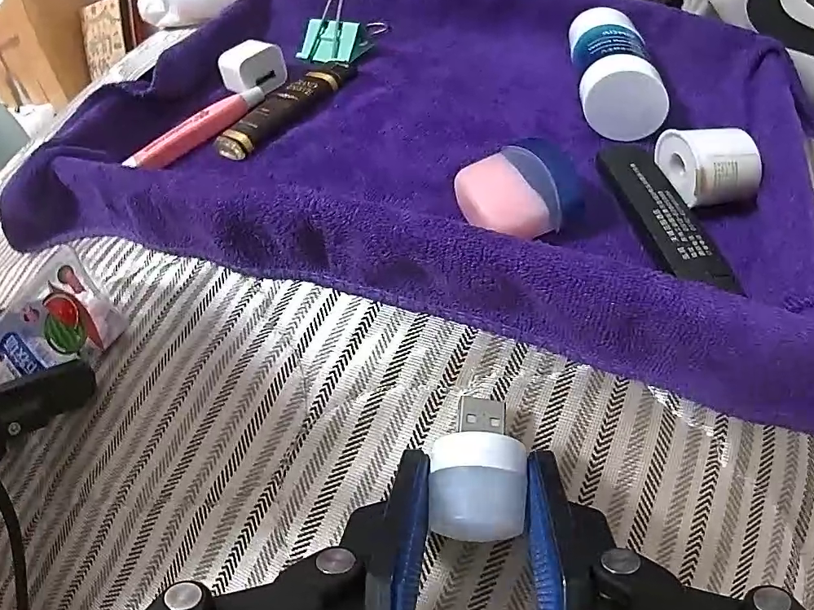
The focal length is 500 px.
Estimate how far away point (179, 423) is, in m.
0.136
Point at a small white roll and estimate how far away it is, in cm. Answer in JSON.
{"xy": [708, 164], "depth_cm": 15.1}
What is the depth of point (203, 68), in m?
0.233
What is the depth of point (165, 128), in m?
0.222
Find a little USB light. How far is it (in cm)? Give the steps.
Location: (474, 484)
Opposite edges: (429, 469), (526, 469)
Size in the image = 526 - 429 = 97 px
Physical size ≈ 2.1 cm
Distance from the camera = focal length × physical size / size in the image = 500 × 2.1 / 97 = 10.8 cm
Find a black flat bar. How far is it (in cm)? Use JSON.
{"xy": [668, 219], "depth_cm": 15.3}
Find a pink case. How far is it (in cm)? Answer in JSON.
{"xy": [509, 190], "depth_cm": 15.2}
